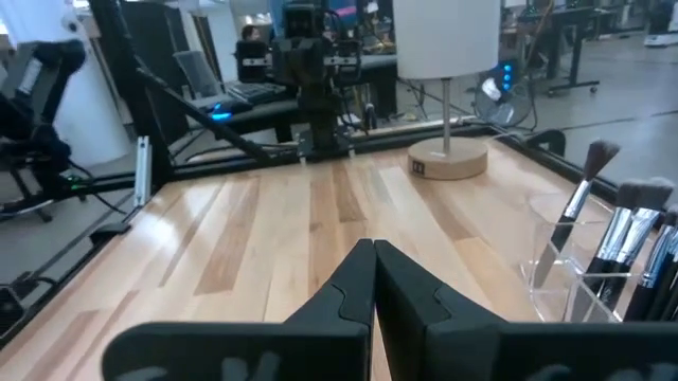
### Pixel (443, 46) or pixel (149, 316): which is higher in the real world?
pixel (443, 46)

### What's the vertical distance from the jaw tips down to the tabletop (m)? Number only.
0.187

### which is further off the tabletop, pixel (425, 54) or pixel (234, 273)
pixel (425, 54)

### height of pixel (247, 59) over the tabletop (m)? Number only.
0.227

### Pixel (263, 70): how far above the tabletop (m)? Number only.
0.210

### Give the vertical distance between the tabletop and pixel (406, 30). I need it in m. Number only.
0.238

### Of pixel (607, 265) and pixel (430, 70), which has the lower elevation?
pixel (607, 265)

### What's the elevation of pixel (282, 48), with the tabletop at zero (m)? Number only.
0.236

